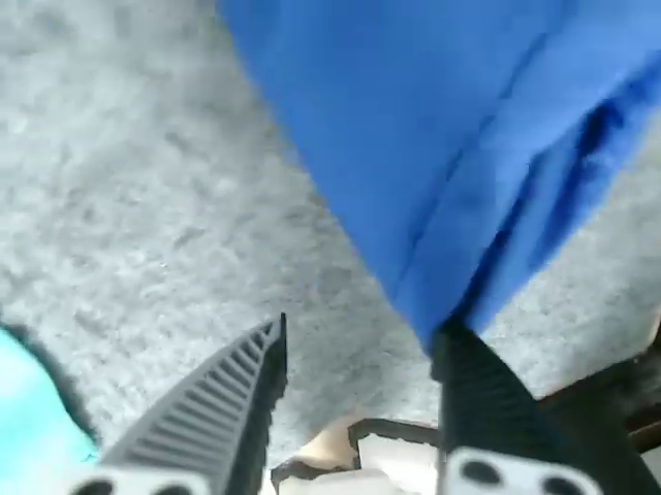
Check: the surface at 217,162 nearer than 10 cm to camera? (Y/N)

N.

Work out which of the surface at 81,227 and the surface at 171,417 is closer to the camera. Answer in a sentence.

The surface at 171,417 is nearer the lens.

Tell me the distance between the camera and the surface at 271,91. Answer in a sentence.

The camera is 13.8 cm from the surface at 271,91.

Where along the depth axis is the surface at 581,392, counting from the camera? Answer in a sentence.

I'd estimate 23.3 cm.

